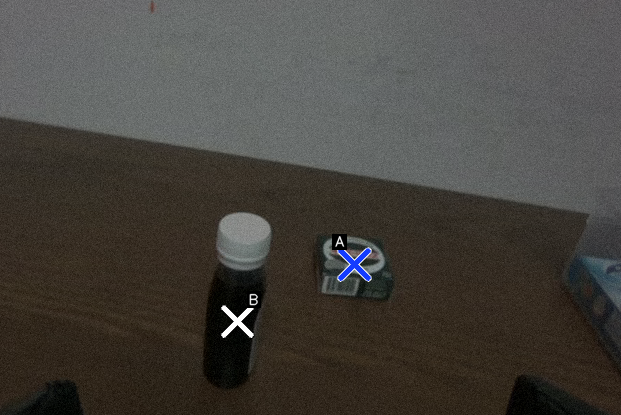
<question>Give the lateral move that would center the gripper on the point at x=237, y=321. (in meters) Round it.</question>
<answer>0.03 metres left</answer>
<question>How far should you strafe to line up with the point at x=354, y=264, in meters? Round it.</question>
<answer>0.06 metres right</answer>
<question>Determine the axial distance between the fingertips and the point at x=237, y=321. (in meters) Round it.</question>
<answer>approx. 0.15 metres</answer>
